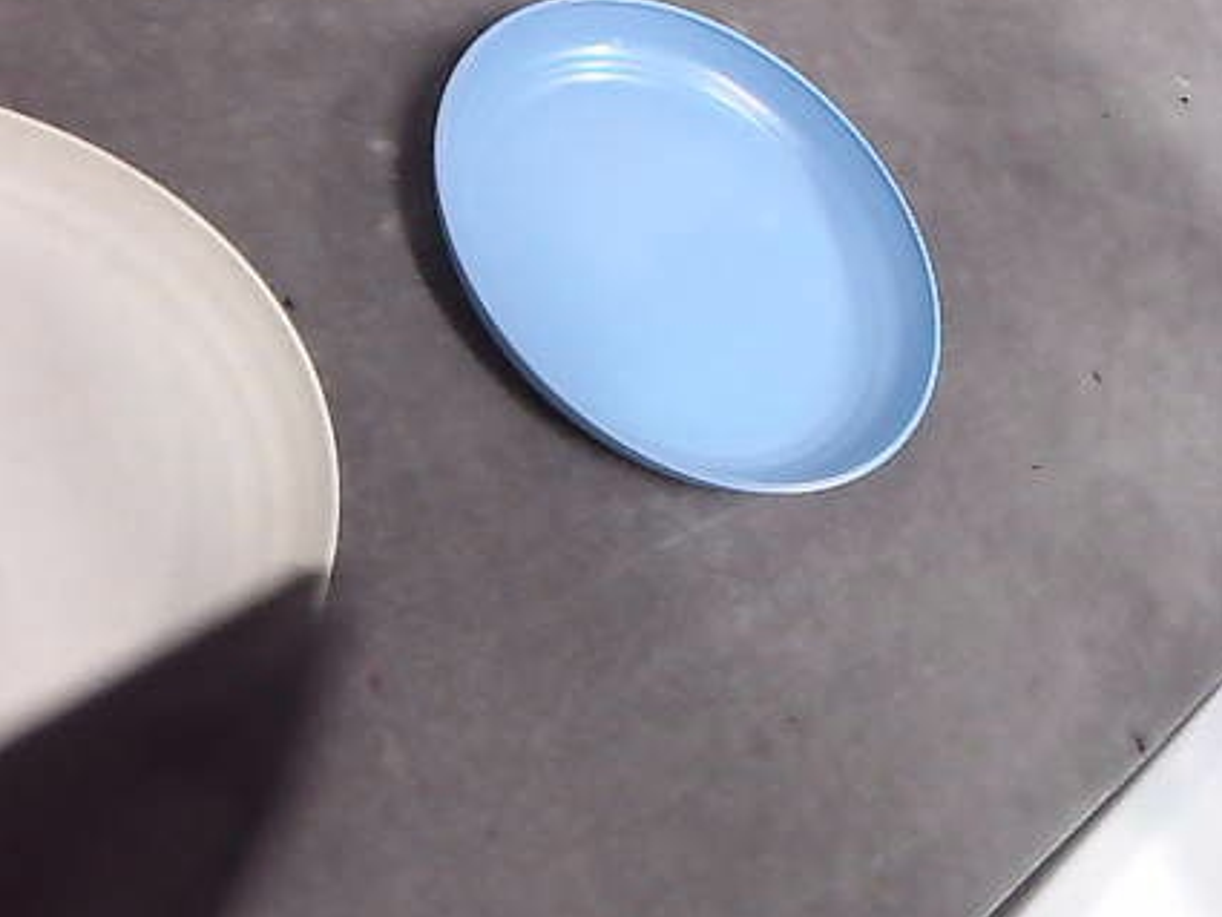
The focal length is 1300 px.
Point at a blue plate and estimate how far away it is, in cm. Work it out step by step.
Pixel: (688, 237)
Opposite edges: (476, 38), (893, 454)
Apparent span = √((893 − 476)² + (454 − 38)²) = 589 px
Physical span ≈ 19.6 cm
Distance from the camera = focal length × physical span / apparent span = 1300 × 19.6 / 589 = 43.3 cm
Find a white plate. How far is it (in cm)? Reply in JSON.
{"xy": [61, 424], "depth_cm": 31.9}
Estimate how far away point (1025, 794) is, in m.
0.432
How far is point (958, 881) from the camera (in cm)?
40.0
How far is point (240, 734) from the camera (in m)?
0.108
